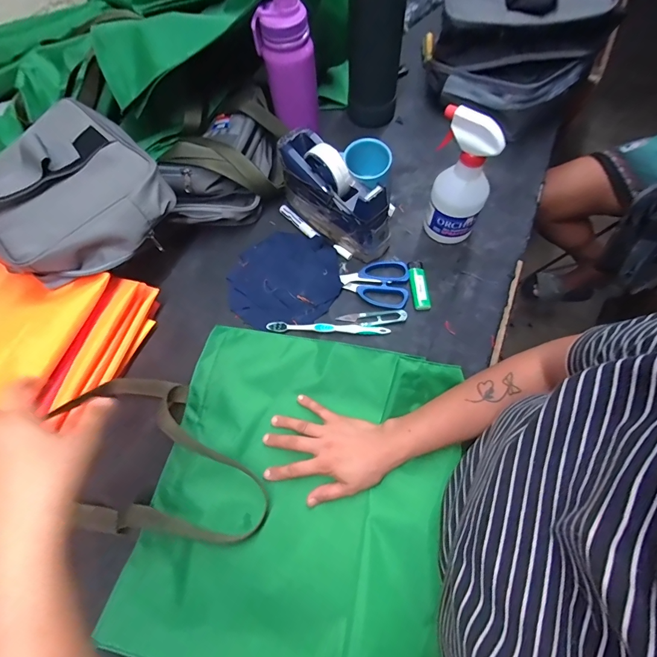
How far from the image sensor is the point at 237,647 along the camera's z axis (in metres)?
0.37

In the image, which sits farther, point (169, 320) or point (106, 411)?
point (169, 320)

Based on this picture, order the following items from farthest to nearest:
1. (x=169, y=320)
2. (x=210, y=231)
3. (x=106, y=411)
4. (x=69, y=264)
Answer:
(x=210, y=231) → (x=169, y=320) → (x=69, y=264) → (x=106, y=411)

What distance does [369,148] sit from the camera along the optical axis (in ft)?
1.83

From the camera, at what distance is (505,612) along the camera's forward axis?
0.21 m

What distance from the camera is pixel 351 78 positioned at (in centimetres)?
64.5

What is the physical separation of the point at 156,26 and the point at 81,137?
208mm

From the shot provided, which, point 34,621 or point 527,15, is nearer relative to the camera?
point 34,621

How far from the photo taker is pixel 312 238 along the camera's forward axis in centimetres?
57.6

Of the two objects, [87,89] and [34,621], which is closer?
[34,621]

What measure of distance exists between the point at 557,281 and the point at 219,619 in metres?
1.32

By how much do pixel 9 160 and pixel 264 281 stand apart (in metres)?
0.36

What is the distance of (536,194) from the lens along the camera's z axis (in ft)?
1.99

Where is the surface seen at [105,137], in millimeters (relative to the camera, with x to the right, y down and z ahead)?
(-317, -271, 496)

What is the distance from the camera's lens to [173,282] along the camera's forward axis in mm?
560

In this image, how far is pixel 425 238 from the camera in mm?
580

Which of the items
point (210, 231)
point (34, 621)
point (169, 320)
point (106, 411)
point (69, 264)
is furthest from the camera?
point (210, 231)

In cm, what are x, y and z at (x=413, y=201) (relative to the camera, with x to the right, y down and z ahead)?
(14.5, -21.7, 60.0)

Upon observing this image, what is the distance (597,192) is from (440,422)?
0.85 meters

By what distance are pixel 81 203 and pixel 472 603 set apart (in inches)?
22.41

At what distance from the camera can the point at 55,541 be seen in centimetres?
21.2

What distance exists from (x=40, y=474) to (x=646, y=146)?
1.22 m

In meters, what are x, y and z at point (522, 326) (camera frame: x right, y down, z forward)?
(0.754, -0.008, 1.357)
